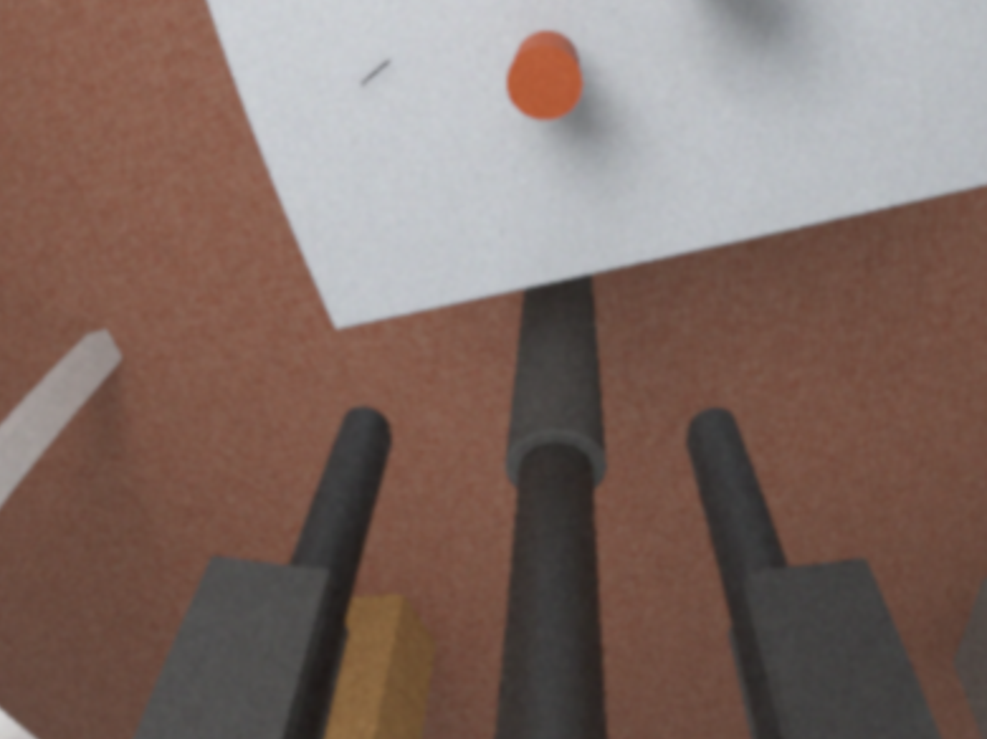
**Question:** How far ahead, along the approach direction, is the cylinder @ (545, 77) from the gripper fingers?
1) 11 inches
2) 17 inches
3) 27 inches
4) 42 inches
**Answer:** 1)

